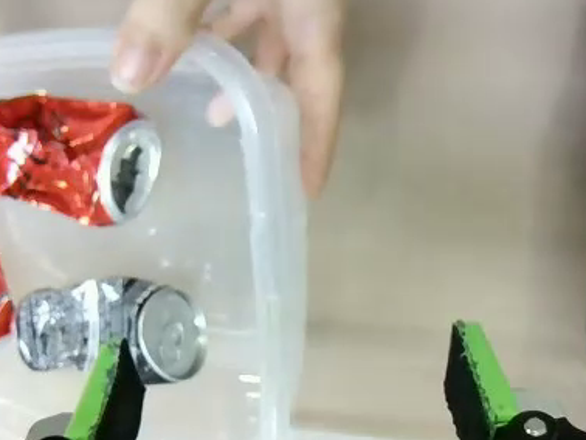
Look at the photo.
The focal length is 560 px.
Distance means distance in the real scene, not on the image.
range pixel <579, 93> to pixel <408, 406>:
25.6 cm
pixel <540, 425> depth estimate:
10.3 cm
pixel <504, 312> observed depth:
37.0 cm
